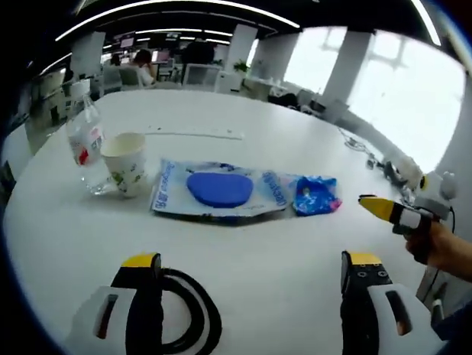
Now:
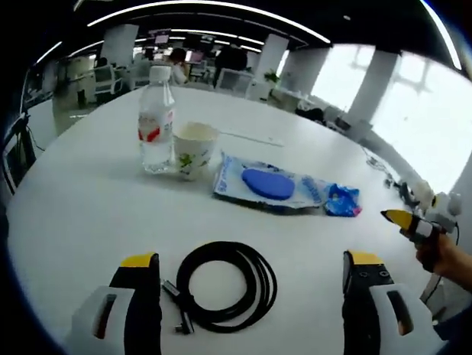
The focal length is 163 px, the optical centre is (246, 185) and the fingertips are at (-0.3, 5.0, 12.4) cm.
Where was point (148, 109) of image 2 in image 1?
[79, 129]
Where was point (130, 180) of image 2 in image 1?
[75, 206]
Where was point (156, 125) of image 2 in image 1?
[81, 147]
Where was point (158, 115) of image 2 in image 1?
[82, 136]
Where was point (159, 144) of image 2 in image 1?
[91, 165]
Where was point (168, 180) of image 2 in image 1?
[110, 201]
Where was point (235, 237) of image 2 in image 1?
[176, 260]
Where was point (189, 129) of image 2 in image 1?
[116, 143]
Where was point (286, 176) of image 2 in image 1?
[243, 174]
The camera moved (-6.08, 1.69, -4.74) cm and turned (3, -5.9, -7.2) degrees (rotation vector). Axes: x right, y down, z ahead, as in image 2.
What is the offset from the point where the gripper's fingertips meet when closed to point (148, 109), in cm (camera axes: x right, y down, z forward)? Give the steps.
In image 1: (79, 129)
Lens distortion: too large to triangulate
Depth: about 17.7 cm
Right of the camera: about -13.7 cm
Down from the camera: about -10.6 cm
Offset = (right, down, depth) - fingertips = (-13.7, -10.6, 17.7) - (-0.3, 5.0, 12.4) = (-13.4, -15.6, 5.3) cm
Between the fingers? no
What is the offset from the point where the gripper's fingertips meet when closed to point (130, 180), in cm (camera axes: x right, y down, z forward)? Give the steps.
In image 1: (75, 206)
Lens distortion: too large to triangulate
Depth: about 22.2 cm
Right of the camera: about -19.7 cm
Down from the camera: about -0.8 cm
Offset = (right, down, depth) - fingertips = (-19.7, -0.8, 22.2) - (-0.3, 5.0, 12.4) = (-19.4, -5.8, 9.8) cm
Between the fingers? no
